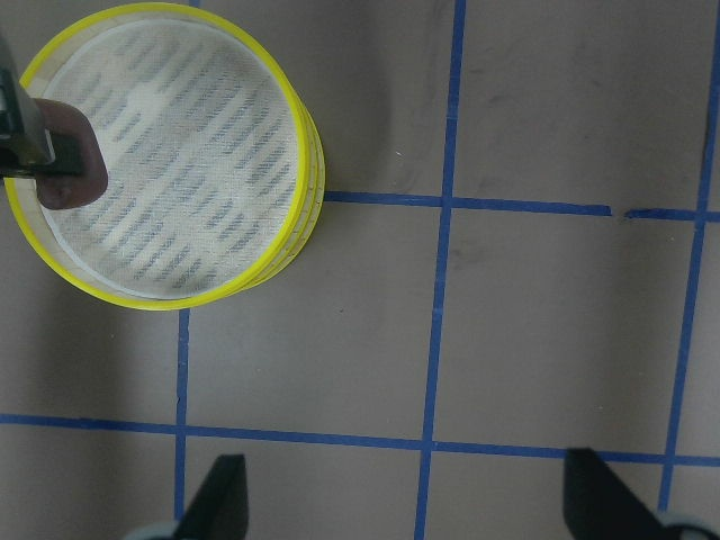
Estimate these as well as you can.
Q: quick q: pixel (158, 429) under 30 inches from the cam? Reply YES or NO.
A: YES.
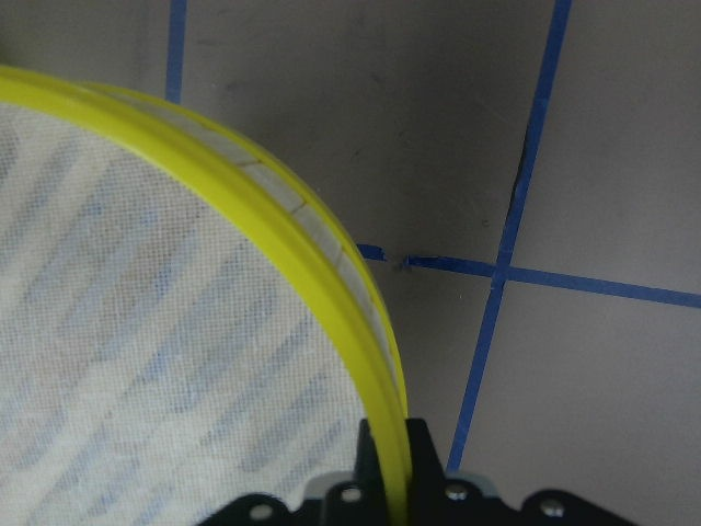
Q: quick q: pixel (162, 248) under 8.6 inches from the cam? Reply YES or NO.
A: YES.
